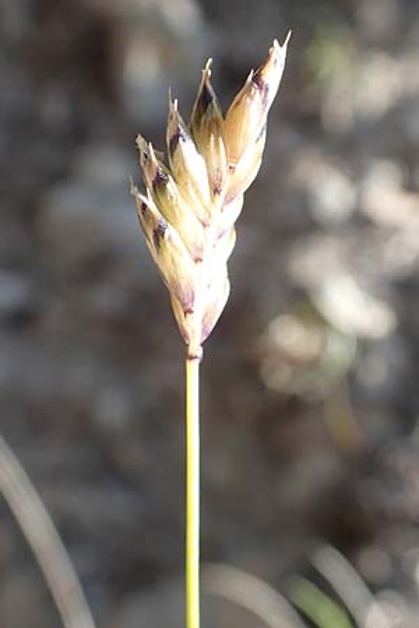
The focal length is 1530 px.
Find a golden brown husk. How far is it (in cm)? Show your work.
Position in the image: (204, 193)
Edge pixels: (190, 355), (274, 42)
Size in pixels = sqrt((274 - 190)**2 + (355 - 42)**2) = 324 px
True size ~ 1.4 cm
Depth = focal length * true size / size in pixels = 1530 * 1.4 / 324 = 6.6 cm
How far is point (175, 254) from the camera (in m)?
0.06
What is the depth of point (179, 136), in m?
0.07
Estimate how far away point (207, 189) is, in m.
0.06
